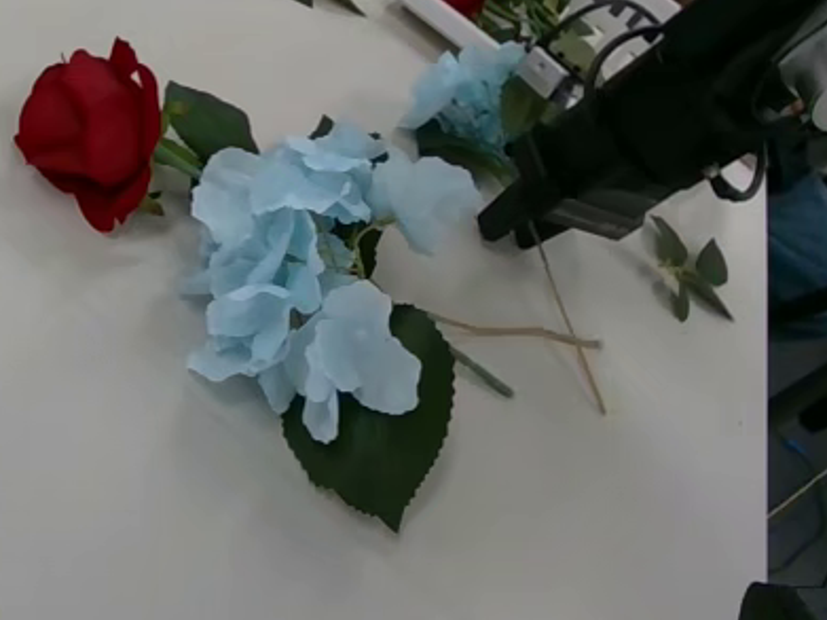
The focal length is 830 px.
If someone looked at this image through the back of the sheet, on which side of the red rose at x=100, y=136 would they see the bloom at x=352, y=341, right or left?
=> left
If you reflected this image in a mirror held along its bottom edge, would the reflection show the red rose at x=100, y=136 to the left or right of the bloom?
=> left
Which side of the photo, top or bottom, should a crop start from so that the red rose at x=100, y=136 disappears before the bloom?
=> top
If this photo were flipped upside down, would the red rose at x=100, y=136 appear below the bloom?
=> yes
